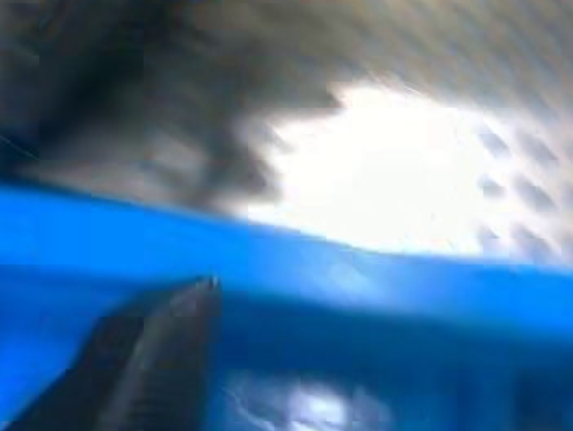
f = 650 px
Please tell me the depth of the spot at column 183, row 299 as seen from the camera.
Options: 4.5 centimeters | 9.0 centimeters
9.0 centimeters
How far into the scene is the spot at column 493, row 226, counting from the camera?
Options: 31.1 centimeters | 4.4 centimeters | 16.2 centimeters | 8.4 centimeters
16.2 centimeters
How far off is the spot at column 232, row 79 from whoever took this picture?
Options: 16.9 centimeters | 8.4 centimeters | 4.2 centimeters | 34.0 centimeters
16.9 centimeters
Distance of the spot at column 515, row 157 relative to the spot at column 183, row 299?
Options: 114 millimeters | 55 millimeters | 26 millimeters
114 millimeters
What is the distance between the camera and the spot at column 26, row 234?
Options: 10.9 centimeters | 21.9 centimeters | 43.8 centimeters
10.9 centimeters
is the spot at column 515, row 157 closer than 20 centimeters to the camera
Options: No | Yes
Yes
